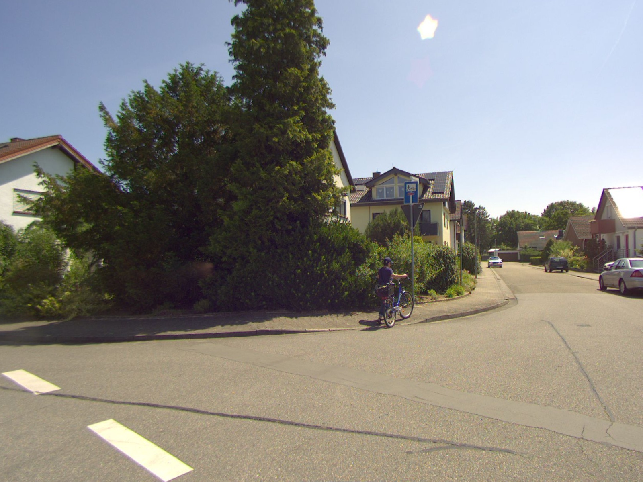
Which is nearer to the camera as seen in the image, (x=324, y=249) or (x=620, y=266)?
(x=324, y=249)

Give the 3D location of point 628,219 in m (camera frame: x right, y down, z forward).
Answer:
(25.02, -1.68, 30.71)

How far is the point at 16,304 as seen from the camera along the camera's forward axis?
10358mm

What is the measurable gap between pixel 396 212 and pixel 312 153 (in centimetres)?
2058

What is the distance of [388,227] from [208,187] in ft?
67.8

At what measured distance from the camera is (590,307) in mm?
10543

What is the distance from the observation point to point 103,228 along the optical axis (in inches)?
530

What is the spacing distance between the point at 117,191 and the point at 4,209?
14.1 meters

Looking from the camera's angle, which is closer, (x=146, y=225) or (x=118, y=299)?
(x=146, y=225)

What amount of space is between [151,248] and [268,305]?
3.96 metres

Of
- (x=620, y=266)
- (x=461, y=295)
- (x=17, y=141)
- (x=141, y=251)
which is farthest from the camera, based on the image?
(x=17, y=141)

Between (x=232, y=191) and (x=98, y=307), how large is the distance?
4.52m

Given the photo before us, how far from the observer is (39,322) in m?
9.24

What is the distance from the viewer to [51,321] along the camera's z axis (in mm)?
9292

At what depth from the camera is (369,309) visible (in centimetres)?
1035

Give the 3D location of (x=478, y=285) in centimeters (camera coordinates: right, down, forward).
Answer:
(766, 207, 1879)

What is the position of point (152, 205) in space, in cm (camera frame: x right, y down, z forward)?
(-503, -103, 1217)

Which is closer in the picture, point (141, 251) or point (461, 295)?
point (141, 251)

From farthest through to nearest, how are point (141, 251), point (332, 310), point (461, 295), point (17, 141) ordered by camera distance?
point (17, 141)
point (461, 295)
point (141, 251)
point (332, 310)

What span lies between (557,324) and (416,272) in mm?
5455

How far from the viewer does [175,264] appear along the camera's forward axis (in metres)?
10.2

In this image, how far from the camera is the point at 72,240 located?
12.1m

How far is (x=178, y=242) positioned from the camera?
11731 millimetres
